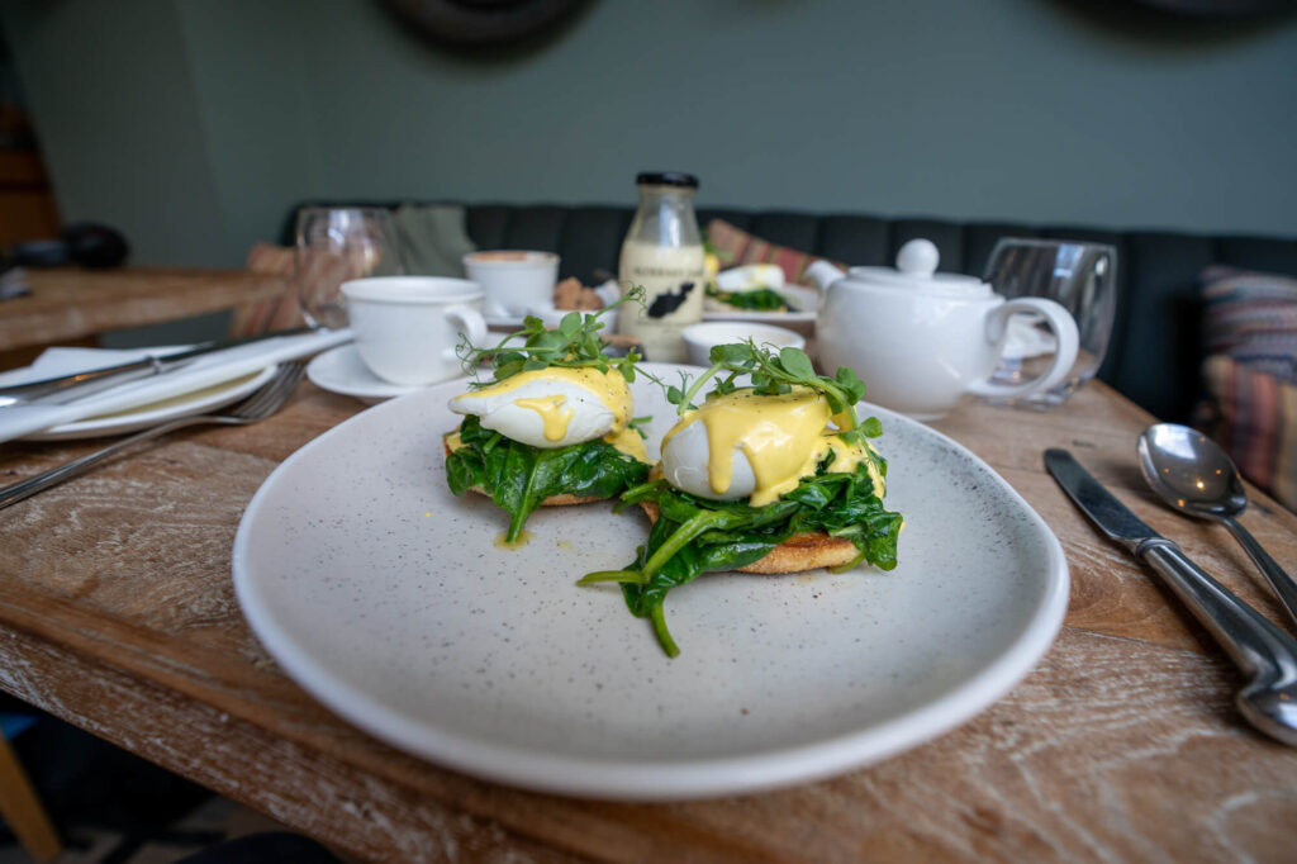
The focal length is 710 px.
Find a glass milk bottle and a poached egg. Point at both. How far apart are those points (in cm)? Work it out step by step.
Glass milk bottle: pixel (663, 265), depth: about 50.2 cm
Poached egg: pixel (758, 446), depth: about 26.1 cm
Offset in the image plane: about 12.7 cm
Depth offset = 50.2 - 26.1 = 24.1 cm
Total distance = sqrt(offset in the image plane^2 + depth offset^2) = sqrt(12.7^2 + 24.1^2) = 27.2 cm
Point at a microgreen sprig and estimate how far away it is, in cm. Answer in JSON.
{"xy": [778, 383], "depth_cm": 29.2}
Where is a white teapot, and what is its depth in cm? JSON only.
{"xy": [926, 333], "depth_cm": 40.2}
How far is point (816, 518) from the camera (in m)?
0.272
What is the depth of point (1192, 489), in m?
0.342
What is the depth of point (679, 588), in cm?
25.8
